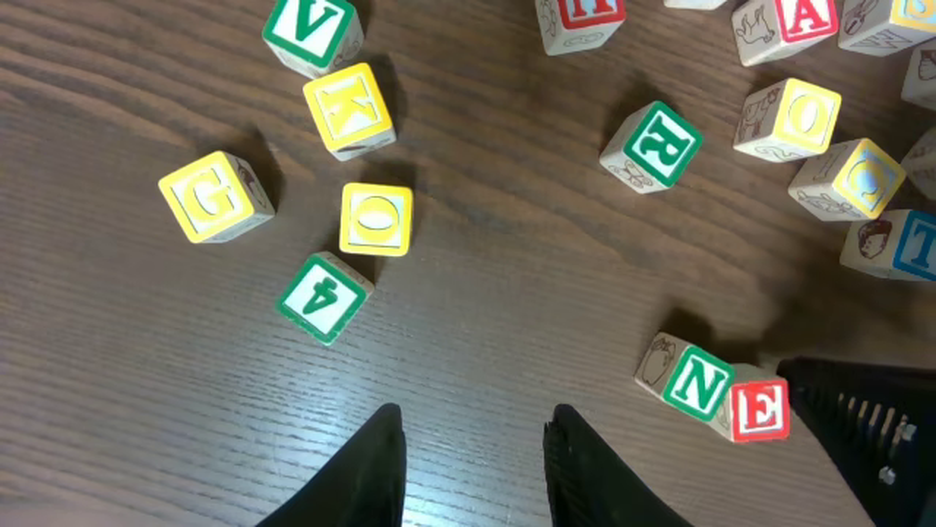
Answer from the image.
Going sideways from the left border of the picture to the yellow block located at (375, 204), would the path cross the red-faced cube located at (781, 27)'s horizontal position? no
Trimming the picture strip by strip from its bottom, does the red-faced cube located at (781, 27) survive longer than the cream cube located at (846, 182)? yes
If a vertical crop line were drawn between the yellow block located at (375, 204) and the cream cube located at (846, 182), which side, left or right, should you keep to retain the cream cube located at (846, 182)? right
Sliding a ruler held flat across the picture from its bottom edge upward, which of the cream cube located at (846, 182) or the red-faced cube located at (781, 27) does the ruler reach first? the cream cube
